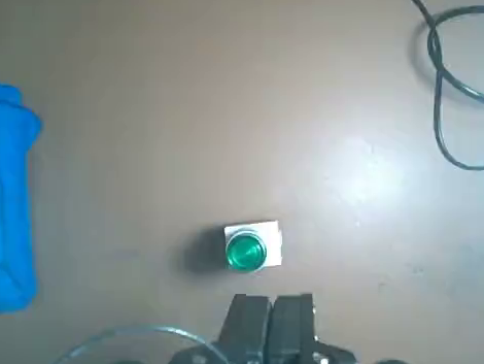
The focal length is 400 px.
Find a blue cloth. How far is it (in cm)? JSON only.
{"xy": [1, 129], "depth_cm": 29.3}
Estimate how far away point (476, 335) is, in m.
0.323
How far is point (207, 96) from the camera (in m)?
0.317
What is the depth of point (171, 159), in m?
0.318
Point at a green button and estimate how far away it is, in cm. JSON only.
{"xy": [246, 249], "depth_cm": 24.3}
